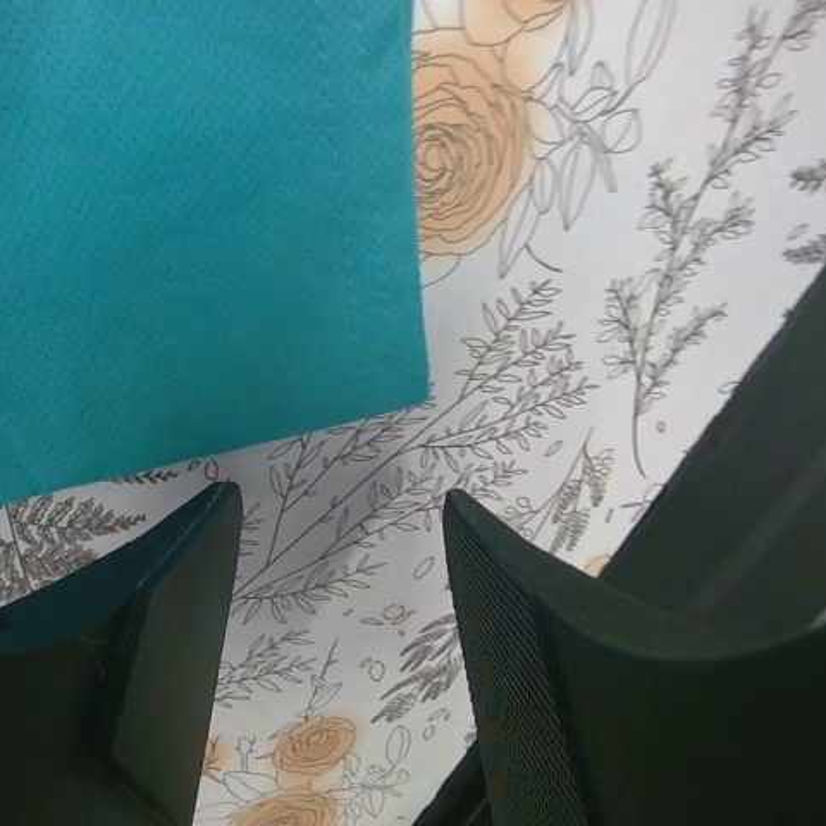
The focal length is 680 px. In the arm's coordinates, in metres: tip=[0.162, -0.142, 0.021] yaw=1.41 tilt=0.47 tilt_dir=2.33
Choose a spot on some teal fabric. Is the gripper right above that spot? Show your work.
Teal fabric: at (112, 236)
Spot straight below the gripper: (323, 473)
Offset right in the image ≈ -0.038 m
Offset up in the image ≈ 0.059 m
Image right, in the arm's axes = (cos(yaw), sin(yaw)) = (cos(1.41), sin(1.41)) = (0.160, 0.987)
Image up, in the arm's axes = (-sin(yaw), cos(yaw)) = (-0.987, 0.160)
Move = offset right × image right + offset up × image up = -0.038 × (0.160, 0.987) + 0.059 × (-0.987, 0.160) = (-0.064, -0.028) m
New position = tip + move = (0.162, -0.142) + (-0.064, -0.028) = (0.098, -0.170) m
Length of the move = √((-0.064)² + (-0.028)²) = 0.070 m
Lined up (within 0.02 m)? 0.070 ≥ 0.02, so no
